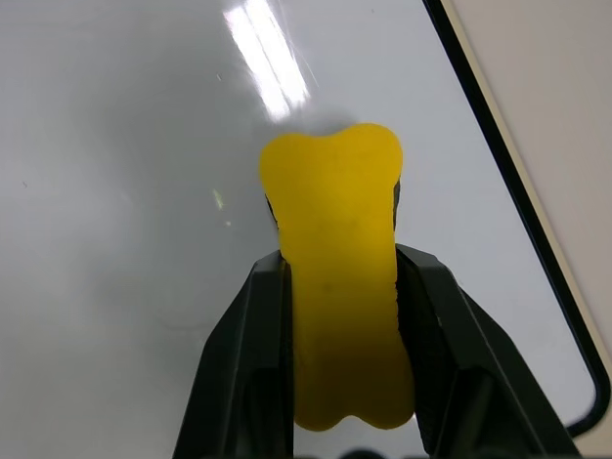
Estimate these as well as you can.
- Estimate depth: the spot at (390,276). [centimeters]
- about 8.2cm
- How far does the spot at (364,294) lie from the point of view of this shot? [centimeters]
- about 8.1cm
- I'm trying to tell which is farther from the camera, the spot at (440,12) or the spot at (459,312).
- the spot at (440,12)
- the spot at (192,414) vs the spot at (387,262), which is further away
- the spot at (387,262)
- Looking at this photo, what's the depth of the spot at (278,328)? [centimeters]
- about 6.6cm
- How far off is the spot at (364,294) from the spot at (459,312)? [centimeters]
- about 2.0cm
